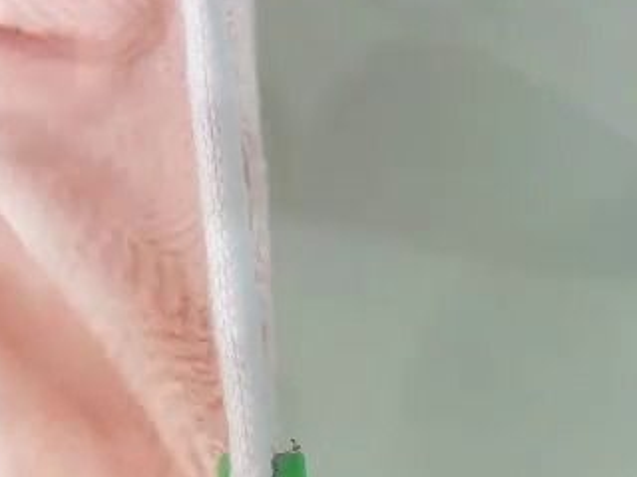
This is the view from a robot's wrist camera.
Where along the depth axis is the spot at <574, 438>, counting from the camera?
Approx. 463 millimetres
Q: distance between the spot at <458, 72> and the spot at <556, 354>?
Approx. 201 millimetres
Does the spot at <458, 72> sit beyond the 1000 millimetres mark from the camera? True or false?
False
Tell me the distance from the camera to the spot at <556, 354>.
Approx. 466 millimetres
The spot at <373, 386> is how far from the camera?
Approx. 487 millimetres
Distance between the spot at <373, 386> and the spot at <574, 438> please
Approx. 145 millimetres
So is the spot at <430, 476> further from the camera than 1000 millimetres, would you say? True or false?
False
